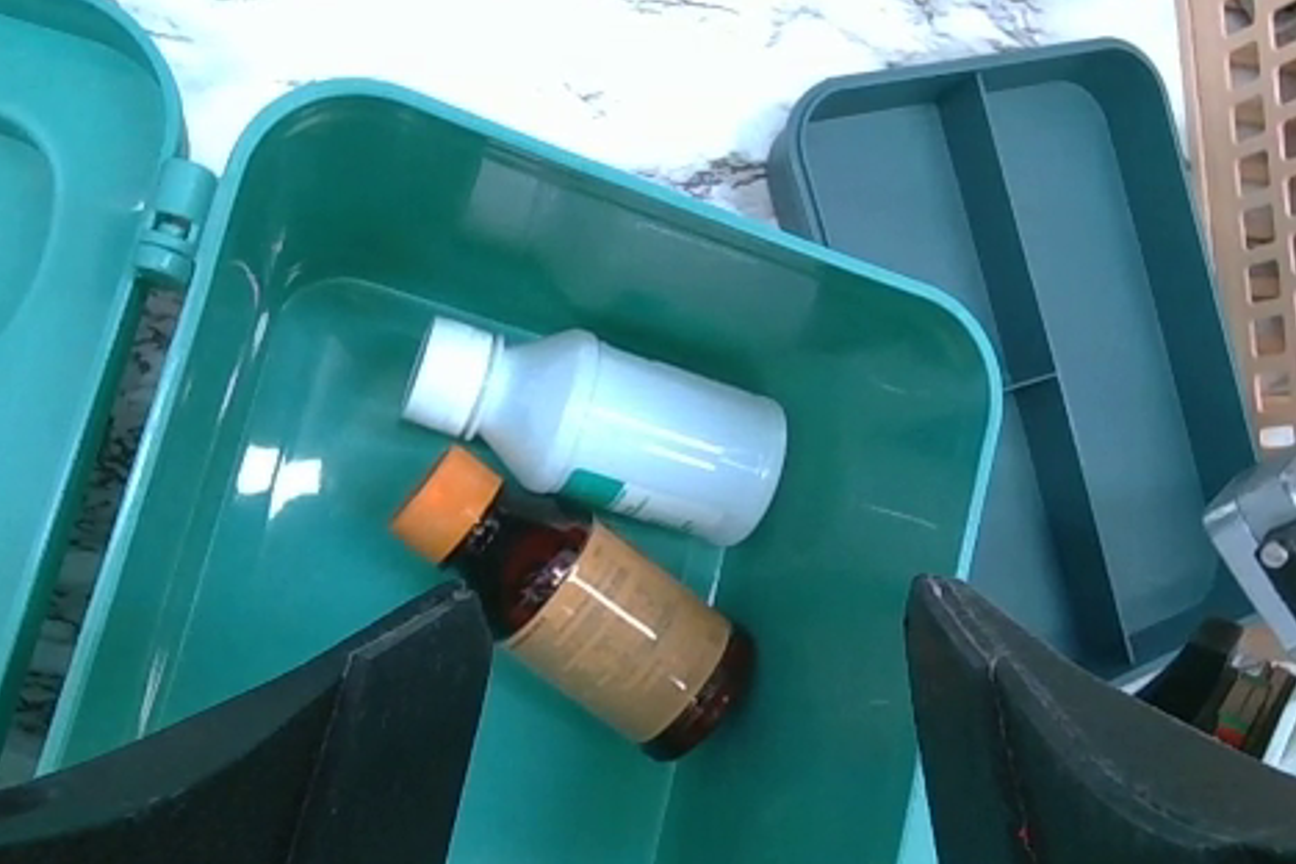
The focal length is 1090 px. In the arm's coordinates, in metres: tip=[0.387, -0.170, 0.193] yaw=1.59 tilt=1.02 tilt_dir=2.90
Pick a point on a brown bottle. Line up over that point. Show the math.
Brown bottle: at (591, 616)
Going straight down, the gripper lands at: (510, 589)
Offset right in the image ≈ 0.020 m
Offset up in the image ≈ -0.007 m
Image right, in the arm's axes = (cos(yaw), sin(yaw)) = (cos(1.59), sin(1.59)) = (-0.019, 1.000)
Image up, in the arm's axes = (-sin(yaw), cos(yaw)) = (-1.000, -0.019)
Move = offset right × image right + offset up × image up = 0.020 × (-0.019, 1.000) + (-0.007) × (-1.000, -0.019) = (0.007, 0.020) m
New position = tip + move = (0.387, -0.170) + (0.007, 0.020) = (0.394, -0.150) m
Distance to move = √(0.007² + 0.020²) = 0.021 m
Lined up already (within 0.02 m)? 0.021 ≥ 0.02, so no
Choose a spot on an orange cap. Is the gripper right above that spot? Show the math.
Orange cap: at (463, 486)
Going straight down, the gripper lands at: (510, 589)
Offset right in the image ≈ -0.012 m
Offset up in the image ≈ 0.025 m
Image right, in the arm's axes = (cos(yaw), sin(yaw)) = (cos(1.59), sin(1.59)) = (-0.019, 1.000)
Image up, in the arm's axes = (-sin(yaw), cos(yaw)) = (-1.000, -0.019)
Move = offset right × image right + offset up × image up = -0.012 × (-0.019, 1.000) + 0.025 × (-1.000, -0.019) = (-0.025, -0.012) m
New position = tip + move = (0.387, -0.170) + (-0.025, -0.012) = (0.362, -0.182) m
Distance to move = √((-0.025)² + (-0.012)²) = 0.028 m
Lined up (within 0.02 m)? 0.028 ≥ 0.02, so no
